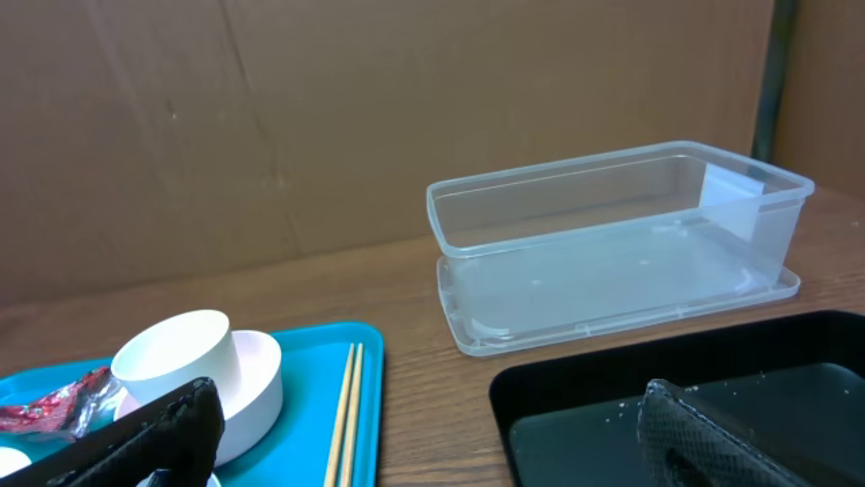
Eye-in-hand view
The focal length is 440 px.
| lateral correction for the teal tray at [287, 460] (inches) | left by 4.1 |
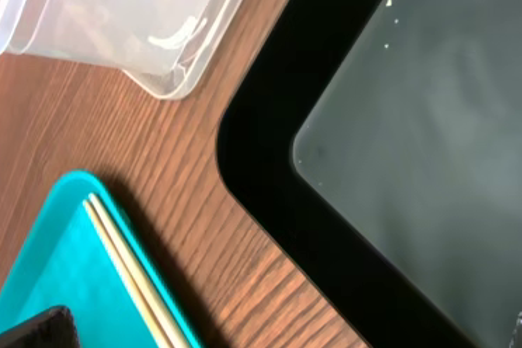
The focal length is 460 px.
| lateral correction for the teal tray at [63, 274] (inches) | left by 6.6 |
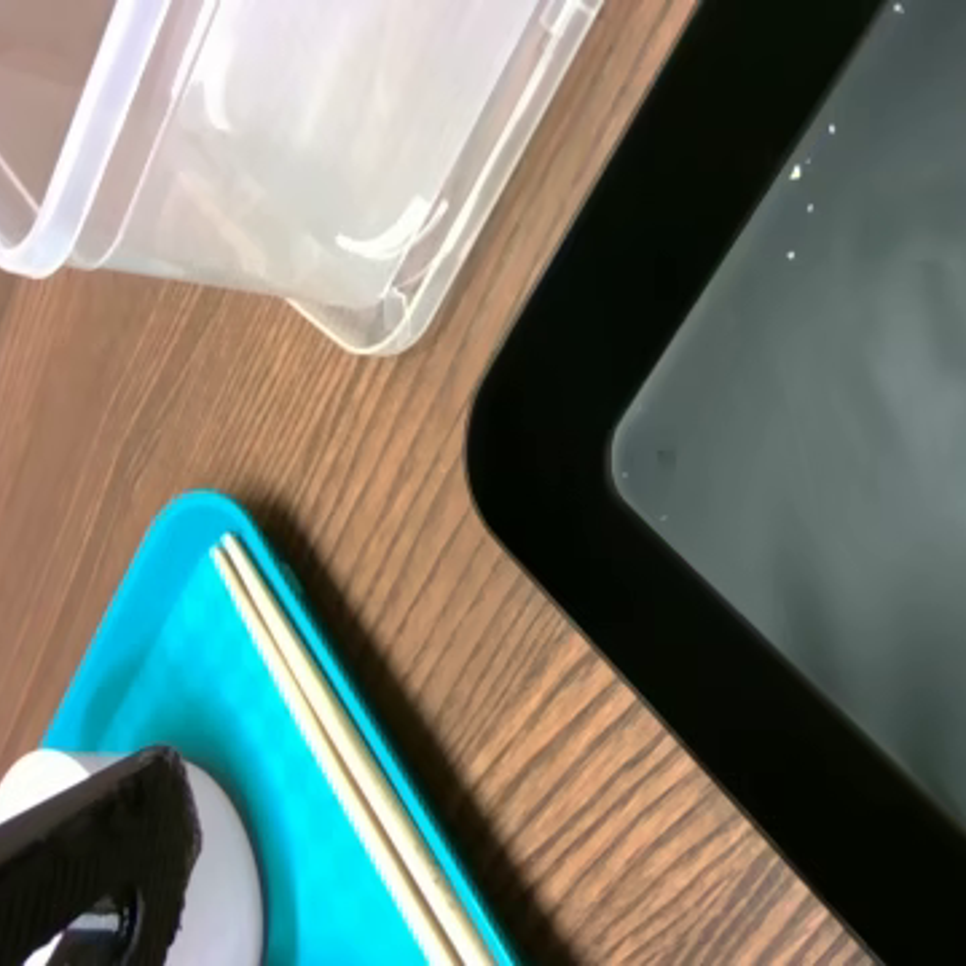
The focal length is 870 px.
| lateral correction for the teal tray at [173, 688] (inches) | left by 6.6 |
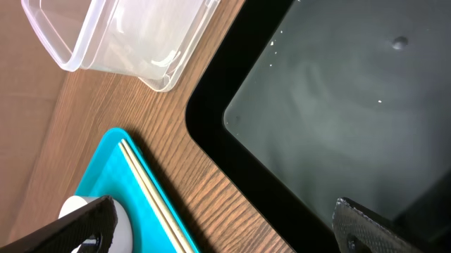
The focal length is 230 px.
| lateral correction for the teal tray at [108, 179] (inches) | left by 6.6 |
